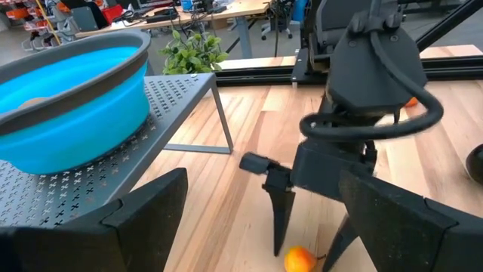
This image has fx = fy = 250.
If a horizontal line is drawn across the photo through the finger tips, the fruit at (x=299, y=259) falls below it.
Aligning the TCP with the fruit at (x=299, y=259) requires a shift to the right.
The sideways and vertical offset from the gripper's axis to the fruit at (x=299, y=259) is 4.9 cm to the right and 15.1 cm down.
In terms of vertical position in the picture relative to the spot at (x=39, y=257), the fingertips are further up.
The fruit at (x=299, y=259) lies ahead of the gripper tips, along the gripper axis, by 10.0 cm.
